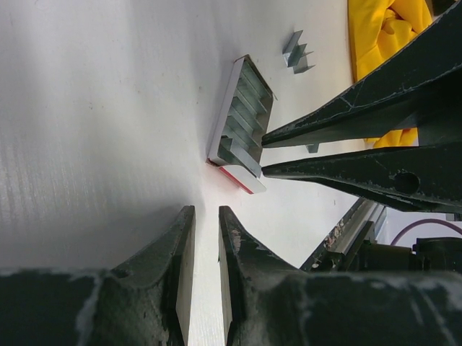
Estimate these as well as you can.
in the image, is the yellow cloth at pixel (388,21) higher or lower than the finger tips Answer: higher
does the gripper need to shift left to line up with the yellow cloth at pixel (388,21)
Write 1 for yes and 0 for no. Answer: 0
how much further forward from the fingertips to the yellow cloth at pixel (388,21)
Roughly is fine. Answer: approx. 13 in
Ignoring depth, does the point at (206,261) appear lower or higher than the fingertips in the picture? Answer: lower
